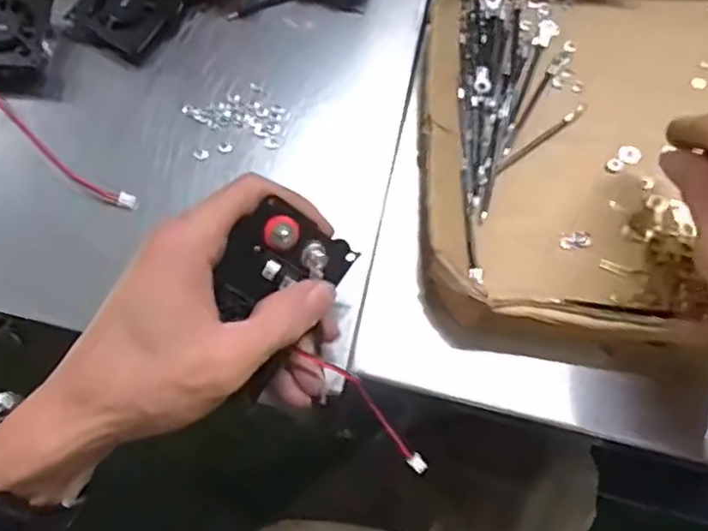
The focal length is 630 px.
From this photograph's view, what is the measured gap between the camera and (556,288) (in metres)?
0.34

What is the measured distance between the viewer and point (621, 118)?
371 mm

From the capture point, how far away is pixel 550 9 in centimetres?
38.8

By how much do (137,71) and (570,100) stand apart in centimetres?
25.5

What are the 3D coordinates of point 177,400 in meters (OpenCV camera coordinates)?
(-0.071, 0.054, 0.249)

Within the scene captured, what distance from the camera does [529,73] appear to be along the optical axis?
374mm

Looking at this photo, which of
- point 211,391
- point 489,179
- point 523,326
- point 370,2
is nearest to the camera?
point 211,391

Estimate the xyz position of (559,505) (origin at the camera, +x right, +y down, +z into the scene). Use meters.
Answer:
(0.137, 0.162, 0.448)

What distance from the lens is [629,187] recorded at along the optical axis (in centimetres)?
35.9

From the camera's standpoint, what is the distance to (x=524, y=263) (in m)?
0.34

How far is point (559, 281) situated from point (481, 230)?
4.8 centimetres

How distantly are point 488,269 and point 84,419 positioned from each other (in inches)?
8.34

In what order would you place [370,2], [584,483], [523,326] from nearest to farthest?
[523,326]
[370,2]
[584,483]

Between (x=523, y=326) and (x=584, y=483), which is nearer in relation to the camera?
(x=523, y=326)

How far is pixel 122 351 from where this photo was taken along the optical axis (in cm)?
25.0

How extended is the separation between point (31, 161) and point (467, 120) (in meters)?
0.37

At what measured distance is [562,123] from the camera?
14.39 inches

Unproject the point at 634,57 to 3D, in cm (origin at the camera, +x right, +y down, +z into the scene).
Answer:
(16.4, -12.3, 38.2)

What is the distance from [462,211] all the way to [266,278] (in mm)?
122

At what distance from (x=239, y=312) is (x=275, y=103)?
14.4 cm

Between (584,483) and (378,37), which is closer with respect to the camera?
(378,37)

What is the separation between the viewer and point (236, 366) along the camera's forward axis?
0.840 feet

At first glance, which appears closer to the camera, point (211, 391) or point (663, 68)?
point (211, 391)
